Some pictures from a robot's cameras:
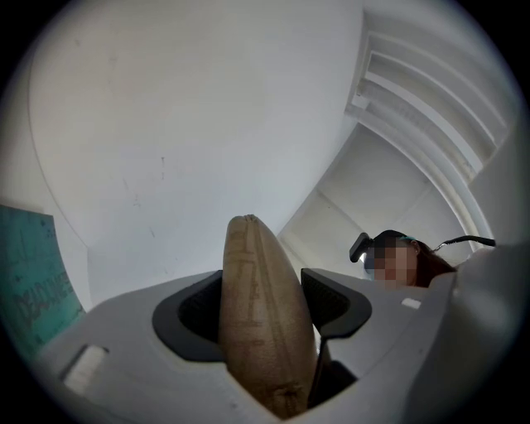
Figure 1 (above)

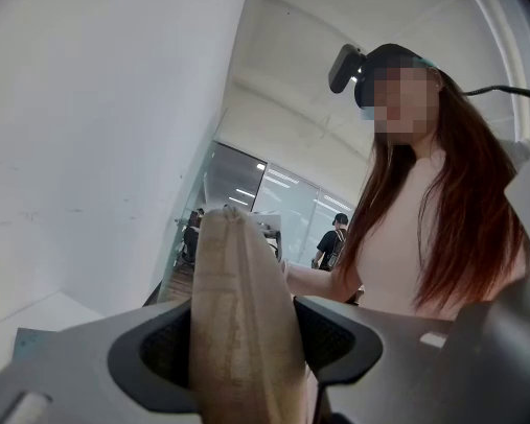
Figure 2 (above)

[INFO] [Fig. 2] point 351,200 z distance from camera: 323.1 cm.
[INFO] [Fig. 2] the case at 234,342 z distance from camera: 5.4 cm.
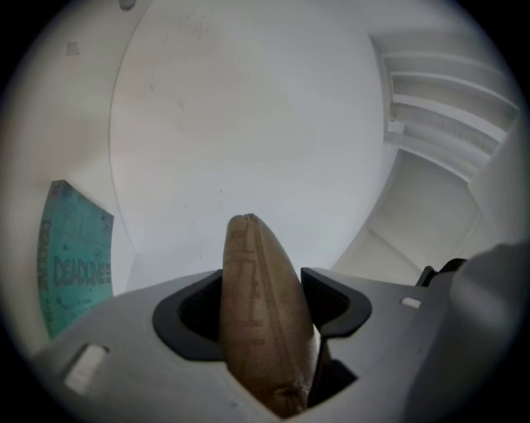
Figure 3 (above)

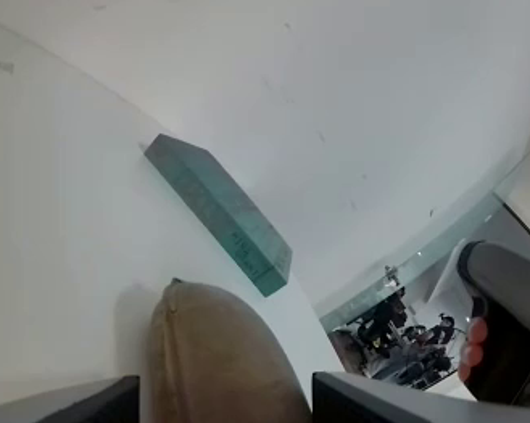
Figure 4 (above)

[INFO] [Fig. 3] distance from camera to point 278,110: 31.0 cm.
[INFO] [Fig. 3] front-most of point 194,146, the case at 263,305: The case at 263,305.
